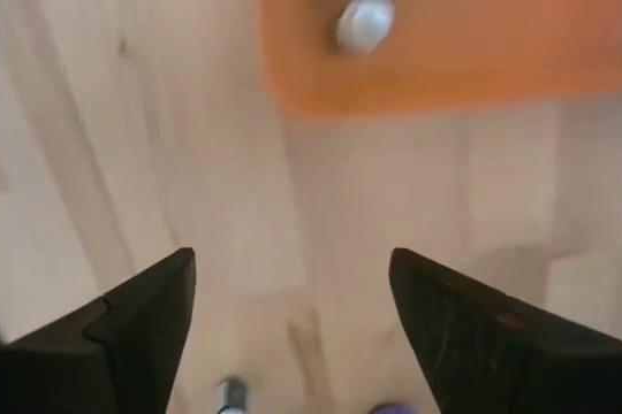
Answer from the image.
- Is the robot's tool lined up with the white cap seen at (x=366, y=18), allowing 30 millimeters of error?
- Nope
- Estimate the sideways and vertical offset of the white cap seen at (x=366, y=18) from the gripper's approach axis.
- Right: 2.6 centimeters and up: 7.3 centimeters
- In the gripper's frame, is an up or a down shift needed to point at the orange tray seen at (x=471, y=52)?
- Up
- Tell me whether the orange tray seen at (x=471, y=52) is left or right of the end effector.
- Right
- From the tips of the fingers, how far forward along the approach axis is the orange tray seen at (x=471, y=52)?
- Approximately 9.6 centimeters
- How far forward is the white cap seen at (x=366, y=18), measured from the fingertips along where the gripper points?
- Approximately 5.5 centimeters
